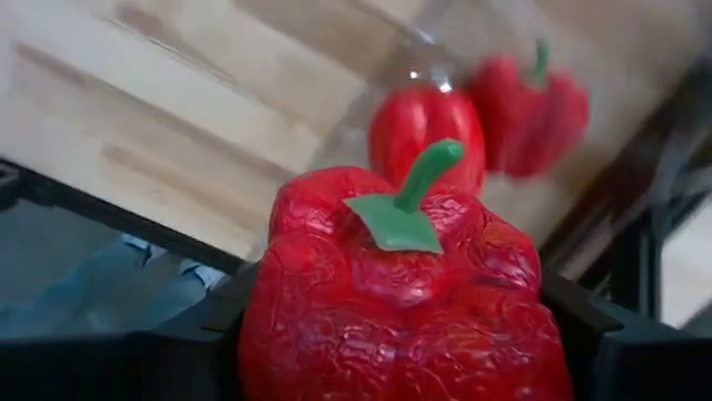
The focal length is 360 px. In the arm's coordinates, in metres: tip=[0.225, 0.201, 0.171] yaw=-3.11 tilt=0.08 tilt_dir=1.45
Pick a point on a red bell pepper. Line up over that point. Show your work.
Red bell pepper: pixel (406, 301)
Where the gripper would land: (381, 144)
Offset right in the picture ≈ -0.001 m
Offset up in the picture ≈ 0.019 m (measured in the arm's xy plane; from this camera angle, the point appears below the landing spot)
Picture right, in the arm's axes = (cos(yaw), sin(yaw)) = (cos(-3.11), sin(-3.11)) = (-1.000, -0.032)
Picture up, in the arm's axes = (-sin(yaw), cos(yaw)) = (0.032, -1.000)
Move = offset right × picture right + offset up × picture up = -0.001 × (-1.000, -0.032) + 0.019 × (0.032, -1.000) = (0.002, -0.019) m
Goal = tip + move = (0.225, 0.201) + (0.002, -0.019) = (0.227, 0.182) m
Distance to move = √(0.002² + (-0.019)²) = 0.019 m
Lined up already (within 0.02 m)? 0.019 < 0.02, so yes
